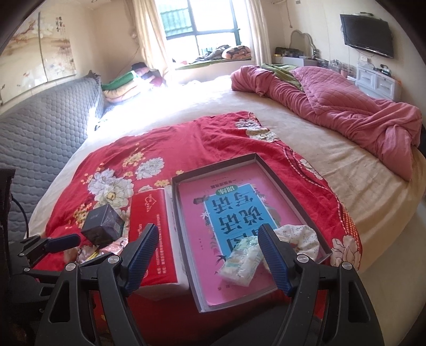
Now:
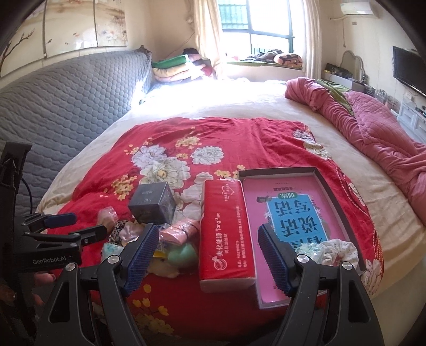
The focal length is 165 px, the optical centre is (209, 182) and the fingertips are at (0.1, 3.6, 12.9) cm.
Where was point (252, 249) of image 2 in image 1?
[177, 254]
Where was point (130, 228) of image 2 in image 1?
[86, 252]
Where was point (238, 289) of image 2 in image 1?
[181, 295]
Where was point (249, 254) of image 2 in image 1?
[170, 260]
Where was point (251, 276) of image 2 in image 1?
[171, 281]
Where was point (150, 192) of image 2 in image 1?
[96, 216]
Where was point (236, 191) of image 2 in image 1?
[158, 200]
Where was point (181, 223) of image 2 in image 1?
[122, 239]
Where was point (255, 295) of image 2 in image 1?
[193, 299]
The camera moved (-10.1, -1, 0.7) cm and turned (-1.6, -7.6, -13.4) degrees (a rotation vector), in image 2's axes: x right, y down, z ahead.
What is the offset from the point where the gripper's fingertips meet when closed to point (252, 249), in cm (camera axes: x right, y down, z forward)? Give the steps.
In image 1: (177, 254)
Lens distortion: too large to triangulate
Depth by eye ≈ 20.5 cm
Right of the camera ≈ 5.7 cm
Down from the camera ≈ 9.1 cm
Offset = (right, down, depth) - fingertips = (5.7, 9.1, 20.5) - (0.1, 3.6, 12.9) = (5.6, 5.5, 7.6) cm
Would the fingertips close on that exact spot? no
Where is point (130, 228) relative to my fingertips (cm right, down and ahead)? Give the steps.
In image 1: (86, 252)
Lens distortion: too large to triangulate
Depth by eye ≈ 28.8 cm
Right of the camera ≈ -15.7 cm
Down from the camera ≈ 9.2 cm
Offset = (right, down, depth) - fingertips = (-15.7, 9.2, 28.8) - (0.1, 3.6, 12.9) = (-15.8, 5.6, 15.9) cm
Would the fingertips close on that exact spot? no
